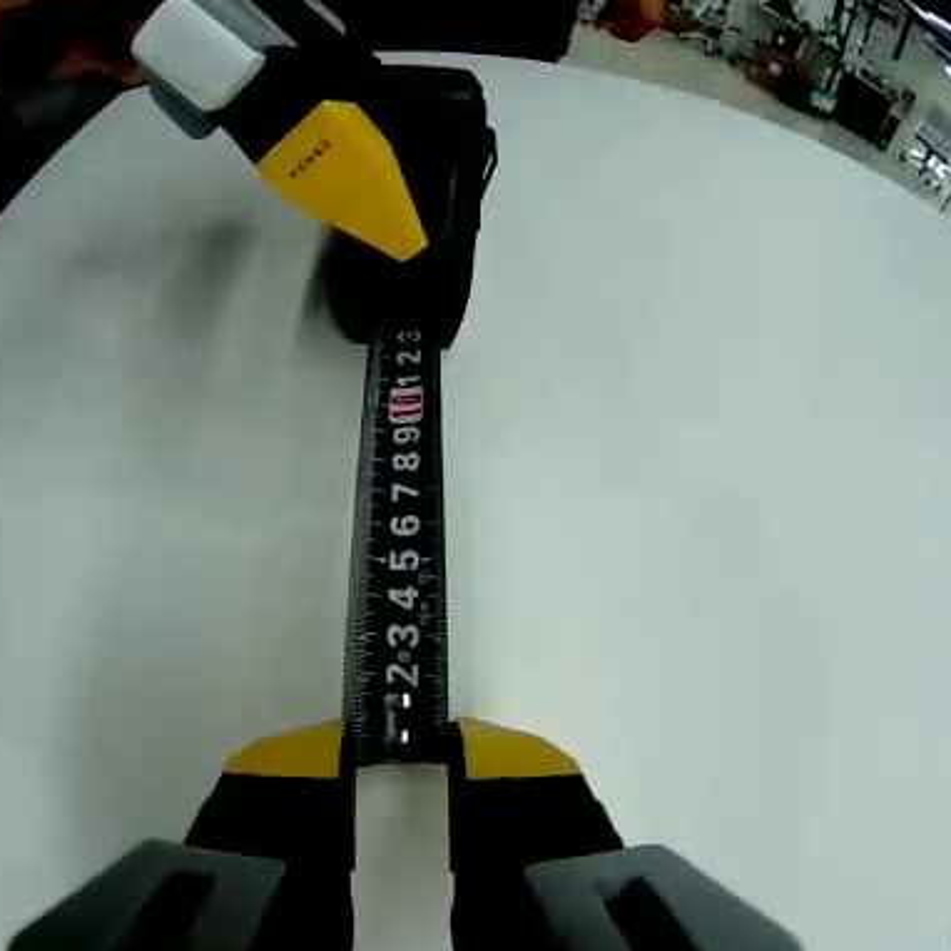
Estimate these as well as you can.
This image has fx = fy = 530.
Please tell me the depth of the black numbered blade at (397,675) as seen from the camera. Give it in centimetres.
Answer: The black numbered blade at (397,675) sits about 11 centimetres away.
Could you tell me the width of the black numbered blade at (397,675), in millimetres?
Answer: I'd put it at 22 millimetres.
